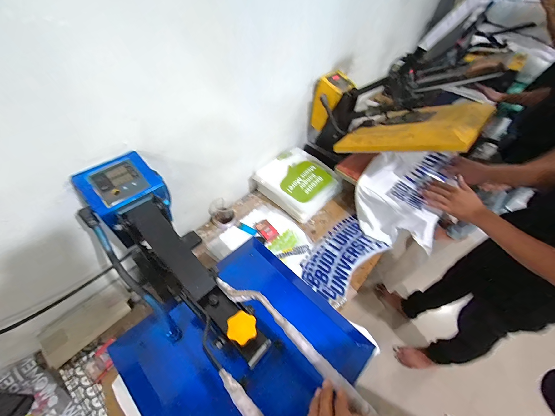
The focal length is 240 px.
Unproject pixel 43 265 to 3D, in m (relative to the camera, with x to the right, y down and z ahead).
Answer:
(-0.501, 0.124, 0.513)

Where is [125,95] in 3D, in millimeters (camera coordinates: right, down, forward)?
(-386, -286, 609)

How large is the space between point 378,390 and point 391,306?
46.2 cm

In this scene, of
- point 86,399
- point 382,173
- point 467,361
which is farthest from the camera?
point 467,361

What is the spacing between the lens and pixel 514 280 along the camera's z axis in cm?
102.4

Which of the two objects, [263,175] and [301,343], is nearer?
[301,343]

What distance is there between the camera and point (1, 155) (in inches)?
18.40

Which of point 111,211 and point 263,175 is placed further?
point 263,175

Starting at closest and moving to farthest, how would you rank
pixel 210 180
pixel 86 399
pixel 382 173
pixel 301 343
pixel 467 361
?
pixel 301 343, pixel 86 399, pixel 210 180, pixel 382 173, pixel 467 361

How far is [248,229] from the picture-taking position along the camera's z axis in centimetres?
87.2

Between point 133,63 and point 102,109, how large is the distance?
0.141 metres

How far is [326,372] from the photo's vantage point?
0.357m

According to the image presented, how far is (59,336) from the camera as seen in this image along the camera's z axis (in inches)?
23.24

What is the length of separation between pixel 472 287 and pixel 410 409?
0.705 meters

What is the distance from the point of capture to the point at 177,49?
627mm

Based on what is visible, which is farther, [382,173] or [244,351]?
[382,173]

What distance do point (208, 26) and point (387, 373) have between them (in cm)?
173.3

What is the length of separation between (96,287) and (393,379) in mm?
1480

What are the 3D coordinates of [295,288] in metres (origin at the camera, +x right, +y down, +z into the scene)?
(0.041, 0.179, 0.536)

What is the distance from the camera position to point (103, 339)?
24.00 inches

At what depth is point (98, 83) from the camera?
57.4 cm

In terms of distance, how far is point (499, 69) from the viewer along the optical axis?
1287mm

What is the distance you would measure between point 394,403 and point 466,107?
141.5cm
